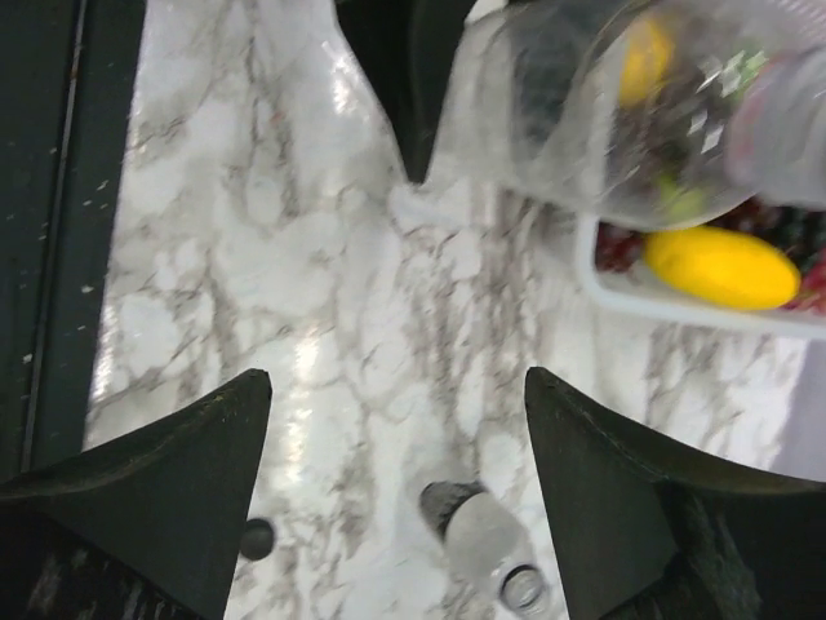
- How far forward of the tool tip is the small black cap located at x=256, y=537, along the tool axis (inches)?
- 1.5 inches
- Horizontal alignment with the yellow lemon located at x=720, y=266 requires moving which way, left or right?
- right
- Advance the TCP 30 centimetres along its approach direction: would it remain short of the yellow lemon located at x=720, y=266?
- nope
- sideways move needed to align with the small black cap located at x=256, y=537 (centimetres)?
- left 11.7 centimetres
